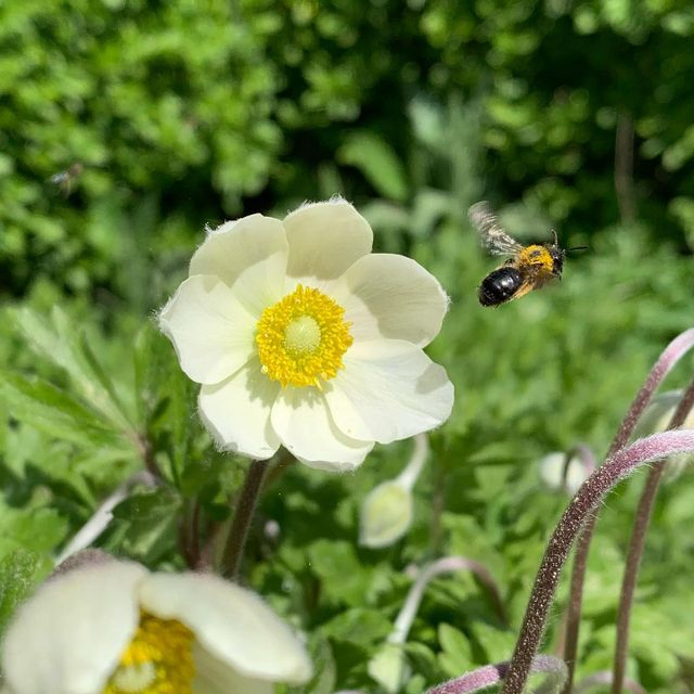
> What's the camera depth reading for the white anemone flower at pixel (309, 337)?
Approx. 25.1cm.
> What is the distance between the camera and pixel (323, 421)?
Approx. 25.1cm.
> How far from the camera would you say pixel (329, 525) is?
Approx. 32.8cm.
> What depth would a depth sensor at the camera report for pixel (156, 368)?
Approx. 27.1cm.
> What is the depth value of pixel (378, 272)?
Approx. 25.1cm.
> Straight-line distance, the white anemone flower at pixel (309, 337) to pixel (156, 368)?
Approx. 3.7cm.
